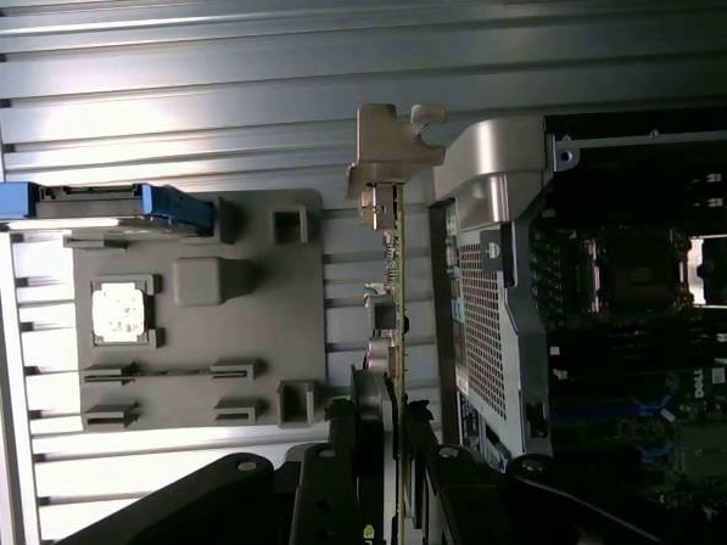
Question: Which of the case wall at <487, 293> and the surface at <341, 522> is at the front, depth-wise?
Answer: the surface at <341, 522>

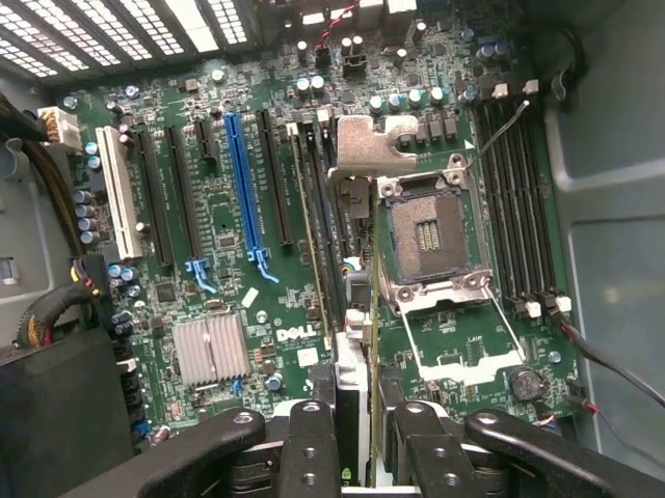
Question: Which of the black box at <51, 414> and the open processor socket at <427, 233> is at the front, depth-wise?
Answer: the black box

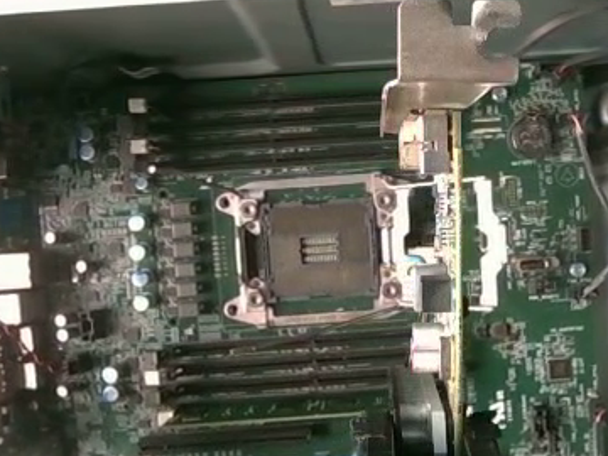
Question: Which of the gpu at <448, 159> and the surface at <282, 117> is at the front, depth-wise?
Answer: the gpu at <448, 159>

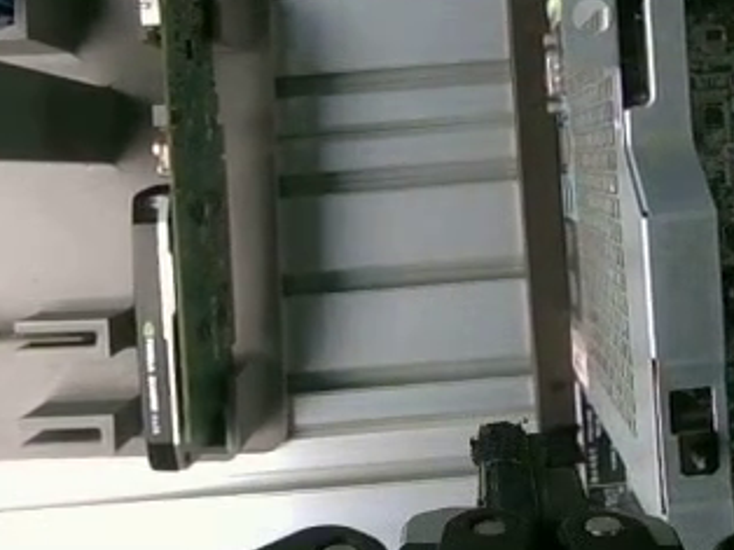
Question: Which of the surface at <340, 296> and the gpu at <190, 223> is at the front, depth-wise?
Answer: the gpu at <190, 223>

